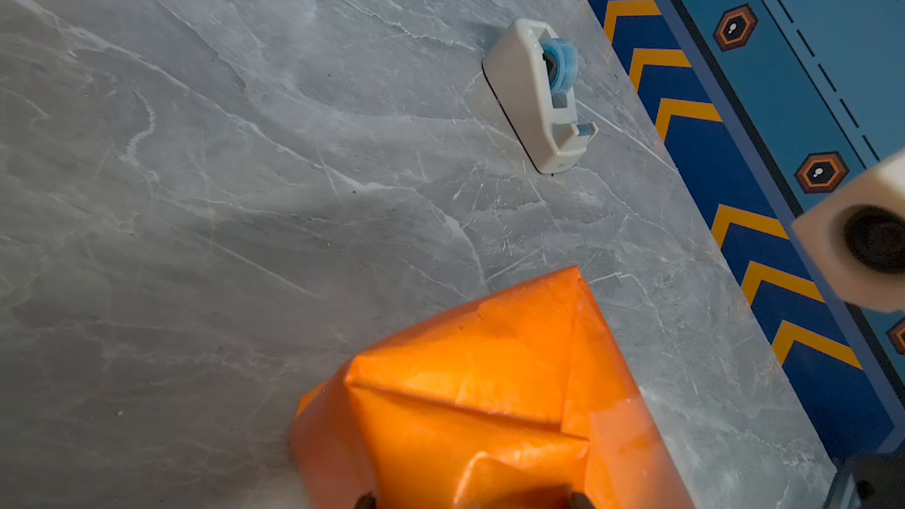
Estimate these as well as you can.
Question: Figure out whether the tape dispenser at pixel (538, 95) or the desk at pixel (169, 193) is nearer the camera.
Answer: The nearer one is the desk.

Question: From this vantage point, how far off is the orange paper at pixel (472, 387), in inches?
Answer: Around 3.6 in.

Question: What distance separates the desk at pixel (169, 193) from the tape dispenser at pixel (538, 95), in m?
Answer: Roughly 0.270 m.

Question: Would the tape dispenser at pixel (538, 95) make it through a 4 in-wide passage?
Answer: Yes.

